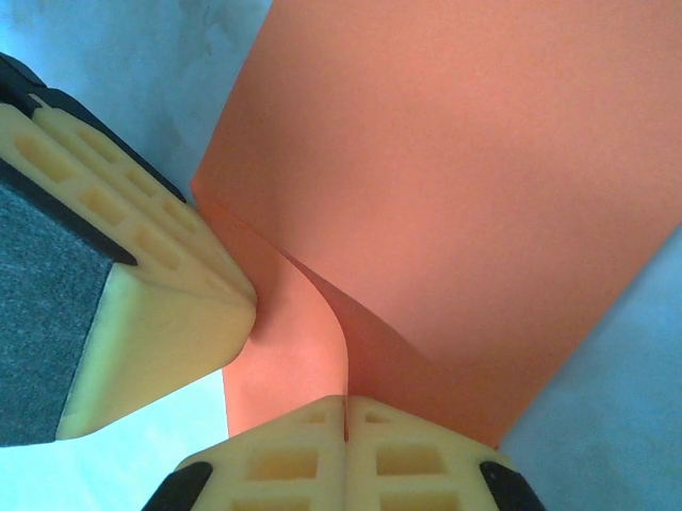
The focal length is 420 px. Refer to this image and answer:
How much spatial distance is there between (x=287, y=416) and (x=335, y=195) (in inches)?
1.90

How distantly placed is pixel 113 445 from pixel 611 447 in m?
0.142

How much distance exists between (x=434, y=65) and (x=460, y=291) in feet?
0.150

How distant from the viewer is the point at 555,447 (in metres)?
0.076

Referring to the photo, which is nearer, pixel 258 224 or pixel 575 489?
pixel 575 489

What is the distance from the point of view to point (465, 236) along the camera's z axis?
8.2cm

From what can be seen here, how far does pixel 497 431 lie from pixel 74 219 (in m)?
0.082

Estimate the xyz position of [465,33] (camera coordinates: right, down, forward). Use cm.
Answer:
(2.4, -4.4, 8.1)

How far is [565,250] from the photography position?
0.243ft

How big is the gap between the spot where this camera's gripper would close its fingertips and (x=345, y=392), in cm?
0.6

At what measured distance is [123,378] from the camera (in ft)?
0.239

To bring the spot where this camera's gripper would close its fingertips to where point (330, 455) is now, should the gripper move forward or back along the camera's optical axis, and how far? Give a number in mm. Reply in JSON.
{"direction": "back", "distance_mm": 27}

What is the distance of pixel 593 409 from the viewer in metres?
0.073

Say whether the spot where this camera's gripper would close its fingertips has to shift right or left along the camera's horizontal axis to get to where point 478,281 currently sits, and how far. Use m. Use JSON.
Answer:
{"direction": "right", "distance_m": 0.026}

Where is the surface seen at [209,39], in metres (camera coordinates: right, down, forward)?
(-0.036, -0.060, 0.113)

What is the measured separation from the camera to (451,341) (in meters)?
0.084

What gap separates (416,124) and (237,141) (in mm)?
48

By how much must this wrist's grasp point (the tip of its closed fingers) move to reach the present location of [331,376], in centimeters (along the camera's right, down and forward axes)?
(-0.3, -0.9, 0.3)

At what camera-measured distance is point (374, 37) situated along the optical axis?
9.0cm

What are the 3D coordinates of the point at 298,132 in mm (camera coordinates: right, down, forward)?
(-10, -30, 100)

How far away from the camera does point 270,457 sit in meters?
0.071

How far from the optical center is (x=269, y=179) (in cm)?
10.4

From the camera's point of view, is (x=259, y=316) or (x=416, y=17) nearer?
(x=416, y=17)

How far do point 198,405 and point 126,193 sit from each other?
0.063m

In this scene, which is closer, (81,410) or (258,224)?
(81,410)
